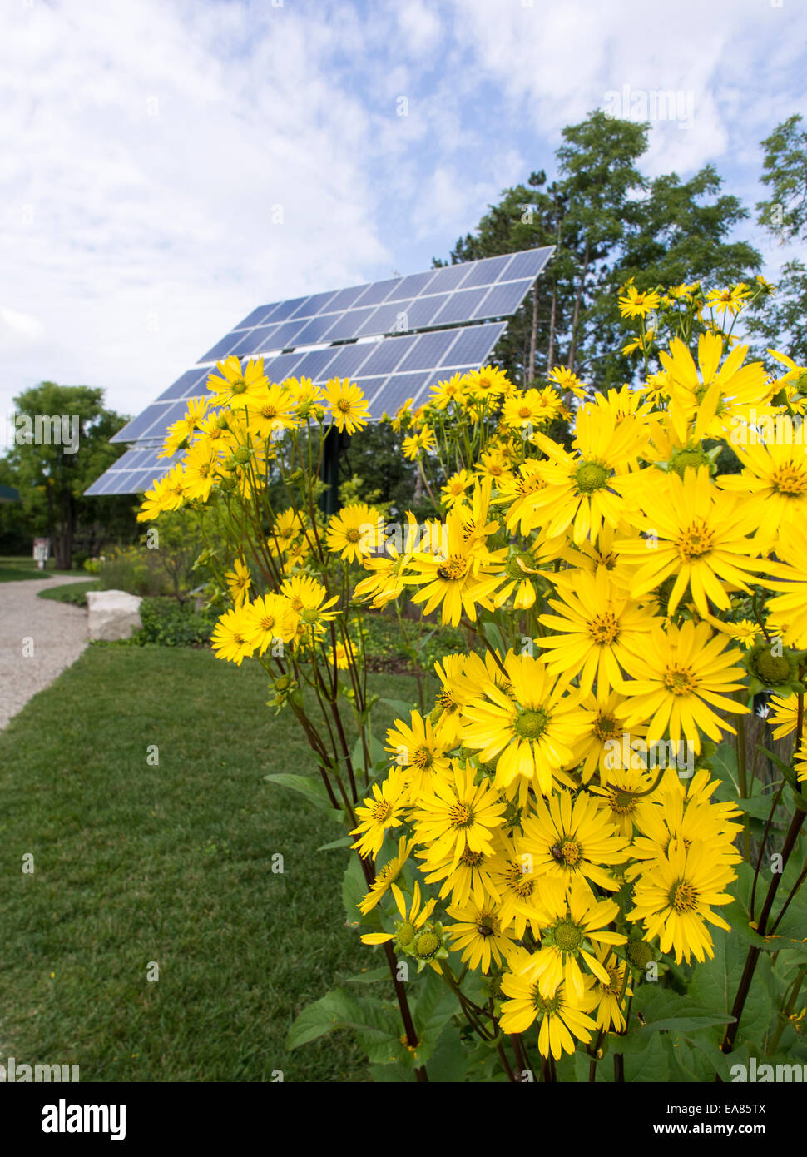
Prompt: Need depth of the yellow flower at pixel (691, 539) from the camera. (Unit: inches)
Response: 13.8 in

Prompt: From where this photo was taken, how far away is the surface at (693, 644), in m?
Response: 0.354 m

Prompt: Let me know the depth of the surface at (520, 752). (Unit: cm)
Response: 38.2 cm

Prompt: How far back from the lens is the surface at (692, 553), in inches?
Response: 13.8 in

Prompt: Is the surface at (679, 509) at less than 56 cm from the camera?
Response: yep

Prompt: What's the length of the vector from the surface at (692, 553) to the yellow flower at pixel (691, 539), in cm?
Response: 0.7 cm

